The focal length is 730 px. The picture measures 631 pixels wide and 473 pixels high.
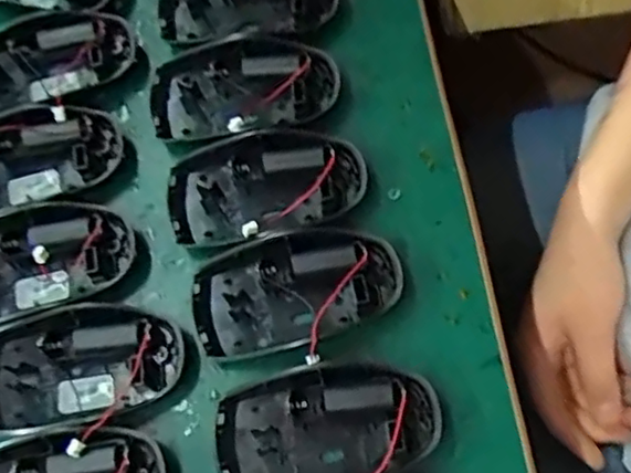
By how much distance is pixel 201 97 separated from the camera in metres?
0.416

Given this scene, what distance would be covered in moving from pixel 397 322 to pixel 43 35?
0.260 m

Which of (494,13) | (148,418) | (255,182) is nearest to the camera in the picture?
(148,418)

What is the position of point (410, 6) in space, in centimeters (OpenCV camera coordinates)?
(5.7, -13.8, 44.1)

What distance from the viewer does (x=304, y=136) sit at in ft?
1.296

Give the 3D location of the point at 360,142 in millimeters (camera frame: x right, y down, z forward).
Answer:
(25, -51, 399)

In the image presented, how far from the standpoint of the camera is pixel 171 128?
41.3cm

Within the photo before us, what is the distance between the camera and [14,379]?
0.365 metres

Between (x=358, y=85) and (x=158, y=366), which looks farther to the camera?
(x=358, y=85)

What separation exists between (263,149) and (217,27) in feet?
0.301

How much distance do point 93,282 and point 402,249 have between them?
0.162 meters

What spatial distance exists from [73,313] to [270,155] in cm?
12.7

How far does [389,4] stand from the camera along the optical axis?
1.445ft

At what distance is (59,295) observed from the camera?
0.388m

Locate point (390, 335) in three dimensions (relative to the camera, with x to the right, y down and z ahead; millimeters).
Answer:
(38, 50, 361)

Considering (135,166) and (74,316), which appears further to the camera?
(135,166)

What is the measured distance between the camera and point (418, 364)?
1.161 feet

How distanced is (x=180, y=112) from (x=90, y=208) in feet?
0.241

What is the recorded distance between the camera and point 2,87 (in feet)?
1.426

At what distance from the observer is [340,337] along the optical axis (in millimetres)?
363

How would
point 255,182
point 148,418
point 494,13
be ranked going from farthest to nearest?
point 494,13
point 255,182
point 148,418

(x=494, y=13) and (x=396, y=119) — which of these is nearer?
(x=396, y=119)

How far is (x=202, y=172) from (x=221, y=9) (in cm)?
10.5
